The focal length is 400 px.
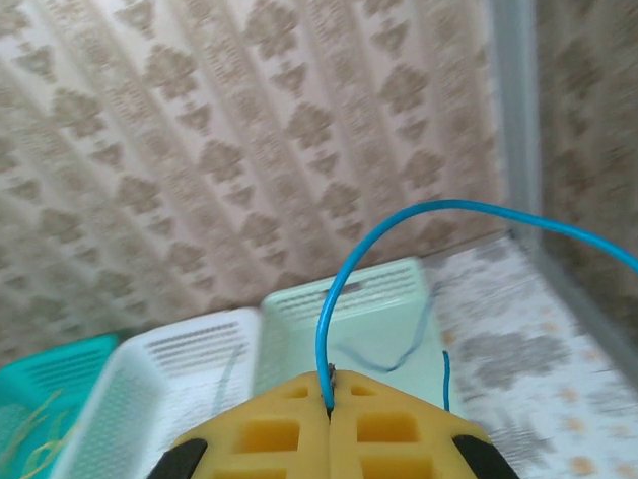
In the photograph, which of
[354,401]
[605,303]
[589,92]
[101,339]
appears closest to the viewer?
[354,401]

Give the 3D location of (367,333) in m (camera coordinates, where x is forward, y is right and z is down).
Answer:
(0.620, 0.076, 0.147)

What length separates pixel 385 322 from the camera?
0.62 m

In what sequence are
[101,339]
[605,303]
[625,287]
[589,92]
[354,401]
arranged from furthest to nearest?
[101,339] → [605,303] → [625,287] → [589,92] → [354,401]

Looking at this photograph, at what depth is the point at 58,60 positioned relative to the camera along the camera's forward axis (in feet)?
1.60

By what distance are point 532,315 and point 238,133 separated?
487 mm

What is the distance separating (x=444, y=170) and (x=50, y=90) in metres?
0.57

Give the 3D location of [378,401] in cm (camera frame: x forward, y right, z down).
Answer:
(7.4, 1.1, 3.0)

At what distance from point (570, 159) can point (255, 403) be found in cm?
55.9

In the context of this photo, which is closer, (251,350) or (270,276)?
(251,350)

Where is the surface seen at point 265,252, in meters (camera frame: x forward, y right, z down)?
(0.693, -0.094, 0.022)

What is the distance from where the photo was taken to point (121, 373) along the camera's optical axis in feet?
2.05

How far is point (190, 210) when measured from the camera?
63.0cm

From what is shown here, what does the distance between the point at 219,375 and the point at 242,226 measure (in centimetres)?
25.0

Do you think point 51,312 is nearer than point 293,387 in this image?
No

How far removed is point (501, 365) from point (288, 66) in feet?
1.58

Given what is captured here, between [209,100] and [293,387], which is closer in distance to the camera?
[293,387]

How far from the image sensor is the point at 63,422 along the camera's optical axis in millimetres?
697

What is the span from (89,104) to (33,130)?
0.09 m

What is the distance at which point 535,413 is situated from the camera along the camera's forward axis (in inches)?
17.84

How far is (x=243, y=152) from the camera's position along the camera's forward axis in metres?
0.58

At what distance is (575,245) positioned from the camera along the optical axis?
0.57 metres

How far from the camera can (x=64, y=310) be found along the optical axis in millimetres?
722
